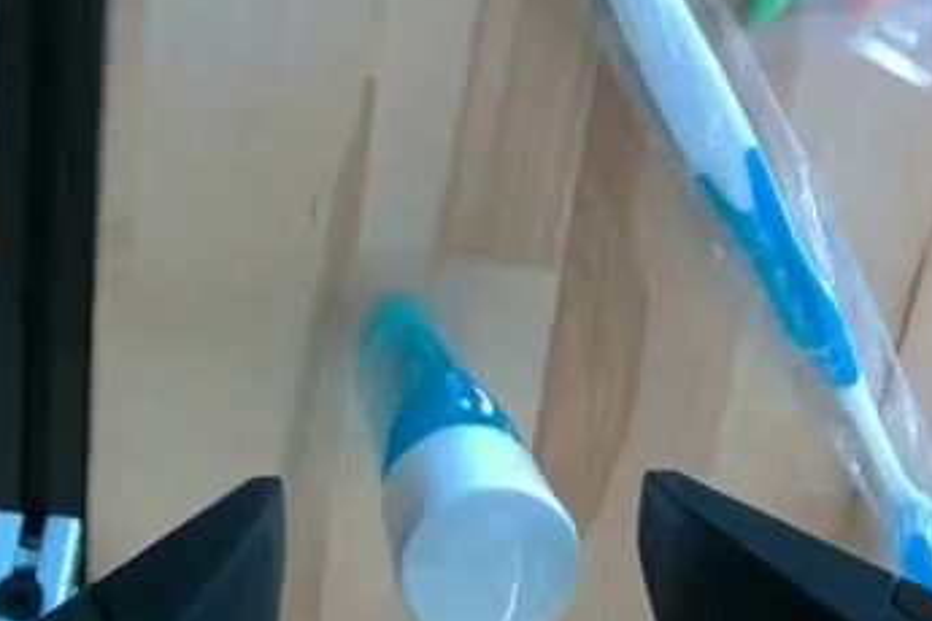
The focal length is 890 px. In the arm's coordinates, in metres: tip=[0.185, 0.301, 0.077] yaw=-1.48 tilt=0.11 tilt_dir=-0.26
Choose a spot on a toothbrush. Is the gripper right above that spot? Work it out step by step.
Toothbrush: pixel (687, 85)
Going straight down, the gripper lands at: (482, 518)
Gap right in the image ≈ 0.050 m
Gap up in the image ≈ 0.057 m
Image right, in the arm's axes = (cos(yaw), sin(yaw)) = (cos(-1.48), sin(-1.48)) = (0.091, -0.996)
Image up, in the arm's axes = (-sin(yaw), cos(yaw)) = (0.996, 0.091)
Move = gap right · image right + gap up · image up = 0.050 · (0.091, -0.996) + 0.057 · (0.996, 0.091) = (0.061, -0.045) m
Goal = tip + move = (0.185, 0.301) + (0.061, -0.045) = (0.246, 0.256) m
Length of the move = √(0.061² + (-0.045)²) = 0.076 m
Lined up (within 0.02 m)? 0.076 ≥ 0.02, so no
